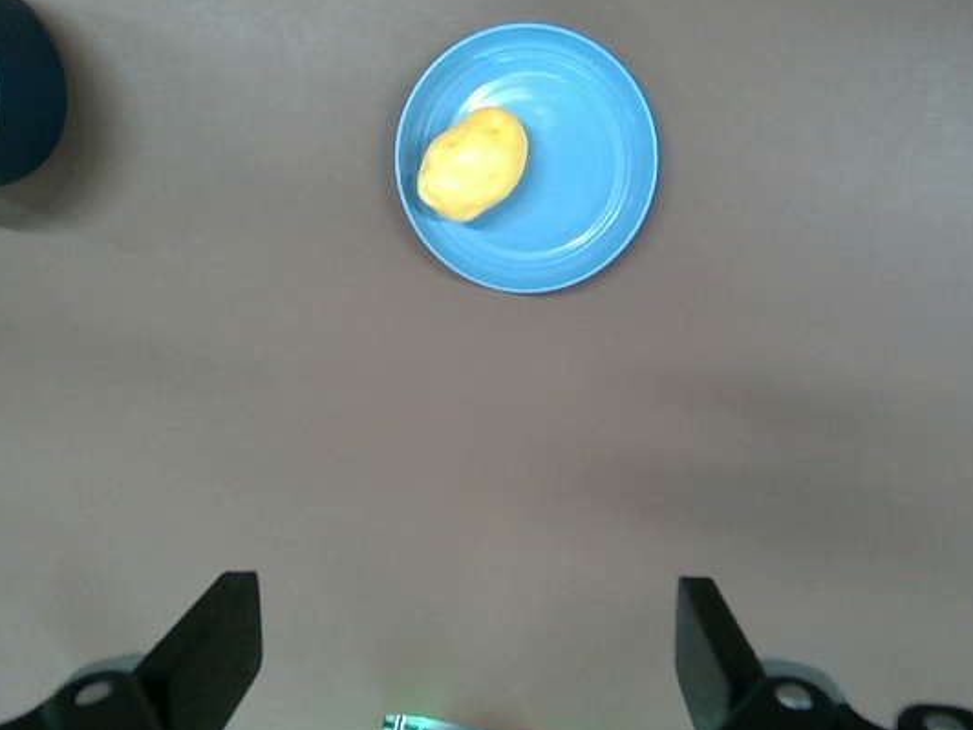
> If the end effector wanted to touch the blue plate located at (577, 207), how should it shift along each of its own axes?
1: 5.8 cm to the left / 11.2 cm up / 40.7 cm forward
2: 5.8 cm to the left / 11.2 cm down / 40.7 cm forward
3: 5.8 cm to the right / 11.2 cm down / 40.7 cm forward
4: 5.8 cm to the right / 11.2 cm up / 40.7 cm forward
4: 5.8 cm to the right / 11.2 cm up / 40.7 cm forward
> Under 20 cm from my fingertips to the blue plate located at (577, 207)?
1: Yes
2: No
2: No
